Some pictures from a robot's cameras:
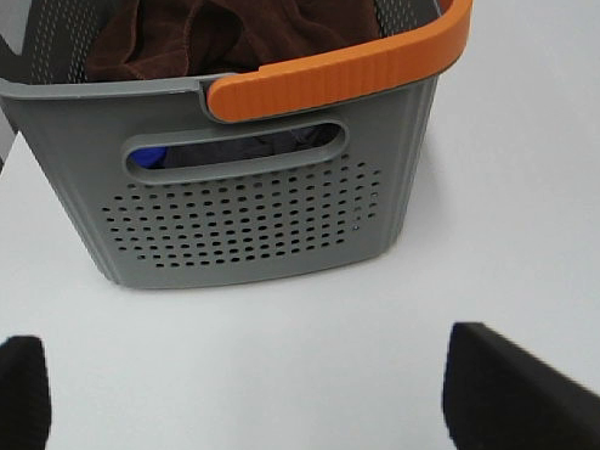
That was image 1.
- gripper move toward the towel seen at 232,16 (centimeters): left by 0.1, up by 5.0, forward by 38.7
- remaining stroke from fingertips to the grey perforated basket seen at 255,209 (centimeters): 23.8
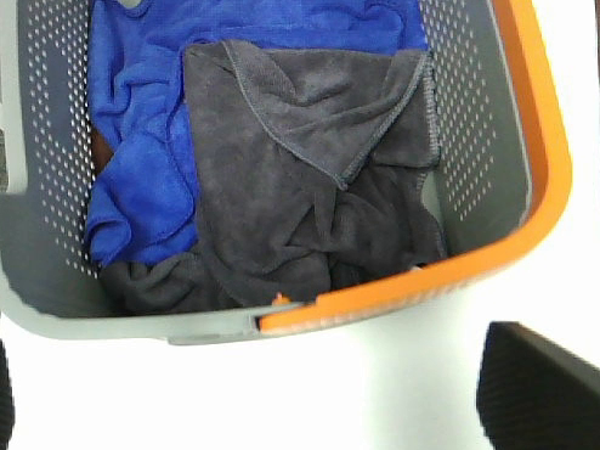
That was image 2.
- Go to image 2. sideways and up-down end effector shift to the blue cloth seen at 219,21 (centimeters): left by 1.1, up by 4.8
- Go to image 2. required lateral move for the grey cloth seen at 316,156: right
